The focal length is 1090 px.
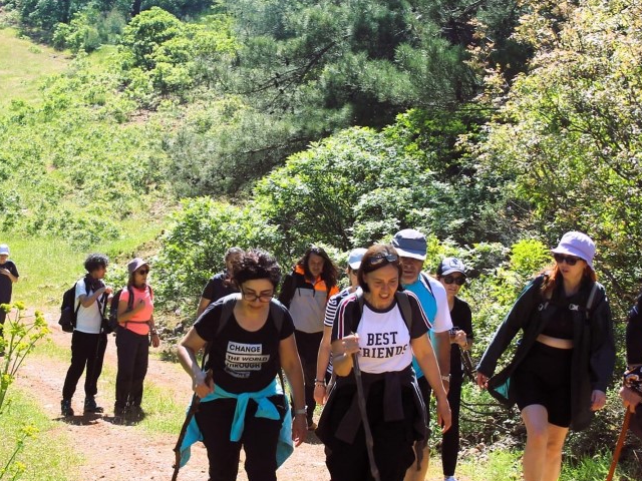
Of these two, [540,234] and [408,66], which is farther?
[408,66]

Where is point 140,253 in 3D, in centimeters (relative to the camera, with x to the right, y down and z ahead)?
(-398, 28, 2388)

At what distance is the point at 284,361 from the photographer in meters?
5.83

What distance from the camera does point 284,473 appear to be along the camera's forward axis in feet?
27.7

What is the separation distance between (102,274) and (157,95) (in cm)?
3127

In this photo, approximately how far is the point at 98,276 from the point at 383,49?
12.3 metres

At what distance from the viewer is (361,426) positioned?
550 centimetres

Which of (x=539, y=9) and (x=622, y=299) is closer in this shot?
(x=622, y=299)

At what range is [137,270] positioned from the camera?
1010 centimetres

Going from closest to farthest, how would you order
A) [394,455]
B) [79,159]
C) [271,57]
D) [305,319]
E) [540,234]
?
[394,455] → [305,319] → [540,234] → [271,57] → [79,159]

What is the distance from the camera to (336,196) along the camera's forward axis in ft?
53.7

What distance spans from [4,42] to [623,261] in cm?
4981

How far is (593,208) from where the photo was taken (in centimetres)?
1050

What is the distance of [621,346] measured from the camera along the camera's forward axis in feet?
32.5

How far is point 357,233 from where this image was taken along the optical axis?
49.0ft

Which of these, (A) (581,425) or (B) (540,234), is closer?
(A) (581,425)

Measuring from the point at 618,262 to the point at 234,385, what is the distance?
5.11 meters

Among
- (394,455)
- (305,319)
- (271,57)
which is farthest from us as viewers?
(271,57)

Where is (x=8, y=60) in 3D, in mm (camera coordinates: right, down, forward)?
(-14946, -8624, 51291)

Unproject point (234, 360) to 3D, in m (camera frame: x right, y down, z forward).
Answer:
(-0.46, 0.63, 5.72)

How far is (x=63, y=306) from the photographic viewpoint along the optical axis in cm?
1084

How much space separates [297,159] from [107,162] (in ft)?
55.3

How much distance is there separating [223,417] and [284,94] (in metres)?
17.4
